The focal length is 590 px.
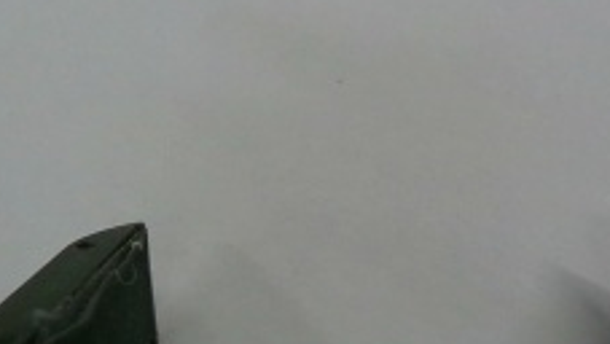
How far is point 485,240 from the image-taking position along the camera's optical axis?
0.367ft

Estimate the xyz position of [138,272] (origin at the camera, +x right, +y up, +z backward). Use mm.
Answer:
(-23, -14, -82)

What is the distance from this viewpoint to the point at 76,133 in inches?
5.14

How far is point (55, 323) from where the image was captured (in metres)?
0.063

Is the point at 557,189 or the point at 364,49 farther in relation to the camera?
the point at 364,49

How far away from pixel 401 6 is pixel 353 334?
0.281 feet

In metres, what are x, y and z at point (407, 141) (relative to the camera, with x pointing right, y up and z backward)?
(0.022, 0.006, -0.126)

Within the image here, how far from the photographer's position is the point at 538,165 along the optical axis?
12.1 cm

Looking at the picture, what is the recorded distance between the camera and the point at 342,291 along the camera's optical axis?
0.352ft

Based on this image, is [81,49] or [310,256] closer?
[310,256]

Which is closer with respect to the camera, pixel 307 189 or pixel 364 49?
pixel 307 189

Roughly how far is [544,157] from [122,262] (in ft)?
0.290

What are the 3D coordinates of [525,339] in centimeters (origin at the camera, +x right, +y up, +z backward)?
(4.0, -3.0, -10.1)

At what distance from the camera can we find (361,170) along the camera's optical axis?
0.122m

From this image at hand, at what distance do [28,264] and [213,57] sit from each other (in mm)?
61

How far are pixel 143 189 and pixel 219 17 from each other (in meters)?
0.051

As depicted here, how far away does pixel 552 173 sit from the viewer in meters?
0.120

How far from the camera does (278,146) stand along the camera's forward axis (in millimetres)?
126

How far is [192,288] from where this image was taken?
109 mm

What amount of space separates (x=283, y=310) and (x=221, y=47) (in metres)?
0.068

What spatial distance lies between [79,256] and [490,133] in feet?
0.287
